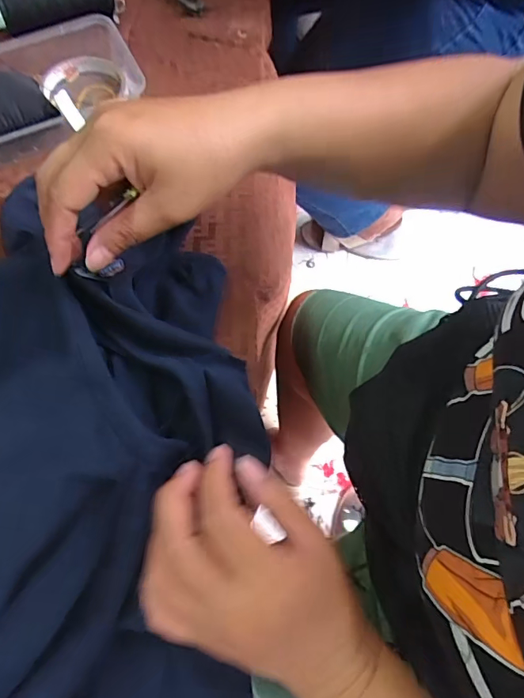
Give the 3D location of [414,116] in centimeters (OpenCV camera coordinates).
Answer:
(9.1, -13.9, 29.3)

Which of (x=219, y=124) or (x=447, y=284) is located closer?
(x=219, y=124)

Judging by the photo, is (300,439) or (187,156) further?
(300,439)

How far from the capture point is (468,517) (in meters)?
0.253

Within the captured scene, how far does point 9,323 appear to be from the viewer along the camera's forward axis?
30.3 cm

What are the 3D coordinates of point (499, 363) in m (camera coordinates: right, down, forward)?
(0.124, 0.009, 0.247)

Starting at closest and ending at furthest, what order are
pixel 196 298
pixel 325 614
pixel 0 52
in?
pixel 325 614 < pixel 196 298 < pixel 0 52

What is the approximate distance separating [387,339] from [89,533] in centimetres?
36.4

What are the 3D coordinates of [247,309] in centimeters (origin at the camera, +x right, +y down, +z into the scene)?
(-1.2, -3.0, 37.0)

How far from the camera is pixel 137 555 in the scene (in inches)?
10.14

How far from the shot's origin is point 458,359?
0.341m

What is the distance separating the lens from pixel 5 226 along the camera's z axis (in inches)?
14.56

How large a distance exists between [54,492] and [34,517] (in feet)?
0.060

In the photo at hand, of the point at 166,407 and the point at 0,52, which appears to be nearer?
the point at 166,407

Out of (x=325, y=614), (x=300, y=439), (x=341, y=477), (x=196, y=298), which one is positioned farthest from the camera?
(x=341, y=477)

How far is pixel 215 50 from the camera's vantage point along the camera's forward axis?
20.15 inches

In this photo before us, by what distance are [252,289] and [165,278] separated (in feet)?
0.231

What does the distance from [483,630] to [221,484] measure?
0.158 m

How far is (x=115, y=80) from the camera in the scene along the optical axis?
488 millimetres

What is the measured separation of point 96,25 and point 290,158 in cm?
34.5

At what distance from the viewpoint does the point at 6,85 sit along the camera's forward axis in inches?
16.36

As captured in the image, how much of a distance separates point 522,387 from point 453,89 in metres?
0.193

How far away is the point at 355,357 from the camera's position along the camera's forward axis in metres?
0.502
